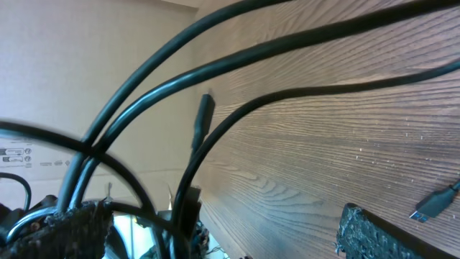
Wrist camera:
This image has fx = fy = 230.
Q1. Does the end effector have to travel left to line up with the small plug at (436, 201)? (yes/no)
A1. no

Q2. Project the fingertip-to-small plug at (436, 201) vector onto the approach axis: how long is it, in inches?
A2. About 3.6 inches along the axis.

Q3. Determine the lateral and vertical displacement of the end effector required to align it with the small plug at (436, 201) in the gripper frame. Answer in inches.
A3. It's 7.3 inches to the right and 2.9 inches down.

